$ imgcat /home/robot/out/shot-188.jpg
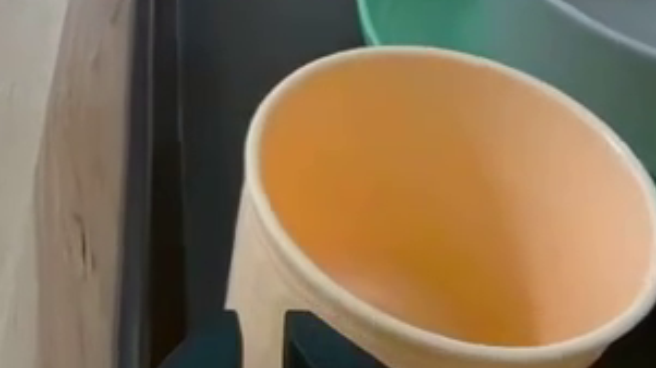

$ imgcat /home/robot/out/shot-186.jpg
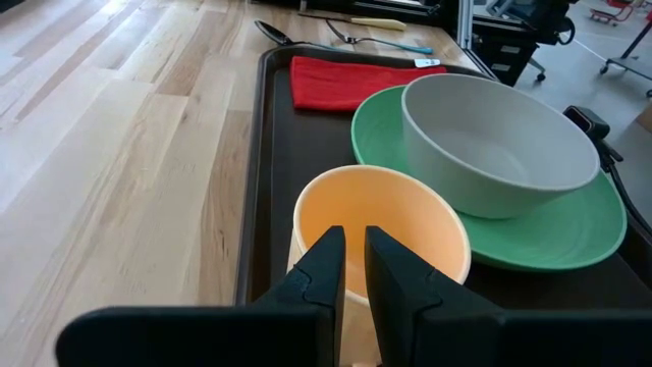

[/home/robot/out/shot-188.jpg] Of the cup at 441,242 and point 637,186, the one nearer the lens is point 637,186.
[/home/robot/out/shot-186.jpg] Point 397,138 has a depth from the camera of 36 cm.
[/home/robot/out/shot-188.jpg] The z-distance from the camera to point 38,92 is 28 cm.
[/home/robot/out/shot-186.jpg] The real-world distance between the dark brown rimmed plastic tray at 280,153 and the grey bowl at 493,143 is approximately 23 cm.
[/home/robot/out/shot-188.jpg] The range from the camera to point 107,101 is 29 cm.
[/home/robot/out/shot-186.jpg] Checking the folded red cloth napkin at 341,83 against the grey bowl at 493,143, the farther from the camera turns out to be the folded red cloth napkin.
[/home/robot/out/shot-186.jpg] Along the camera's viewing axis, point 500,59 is 77 cm out.
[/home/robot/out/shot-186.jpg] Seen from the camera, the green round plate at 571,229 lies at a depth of 29 cm.
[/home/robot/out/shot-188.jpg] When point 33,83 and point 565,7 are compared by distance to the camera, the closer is point 565,7.
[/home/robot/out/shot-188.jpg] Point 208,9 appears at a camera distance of 34 cm.
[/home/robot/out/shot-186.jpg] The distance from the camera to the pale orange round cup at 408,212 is 19 cm.
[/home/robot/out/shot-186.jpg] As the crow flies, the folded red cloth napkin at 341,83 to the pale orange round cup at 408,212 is 29 cm.
